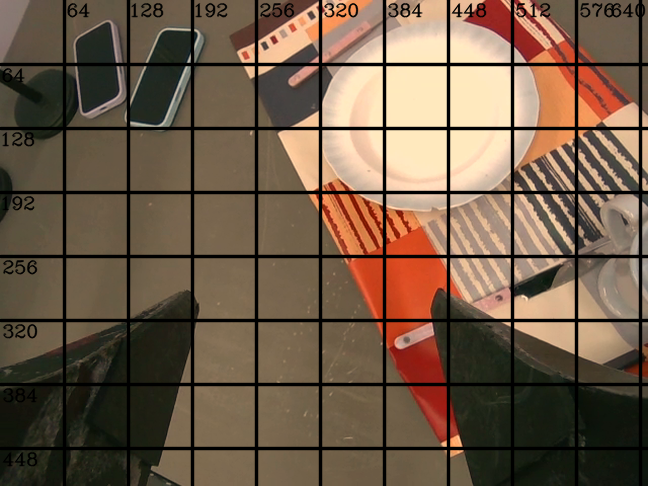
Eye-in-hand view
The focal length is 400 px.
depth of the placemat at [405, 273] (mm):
393
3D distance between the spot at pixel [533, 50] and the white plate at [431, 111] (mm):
120
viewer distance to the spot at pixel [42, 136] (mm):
588
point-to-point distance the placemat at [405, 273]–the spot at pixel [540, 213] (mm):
137
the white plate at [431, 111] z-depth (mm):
408
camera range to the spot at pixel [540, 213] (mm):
368
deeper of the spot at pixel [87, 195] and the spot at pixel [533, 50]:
spot at pixel [87, 195]
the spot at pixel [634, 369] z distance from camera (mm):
318
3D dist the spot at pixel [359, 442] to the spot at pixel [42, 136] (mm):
615
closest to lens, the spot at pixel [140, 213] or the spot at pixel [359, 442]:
spot at pixel [359, 442]
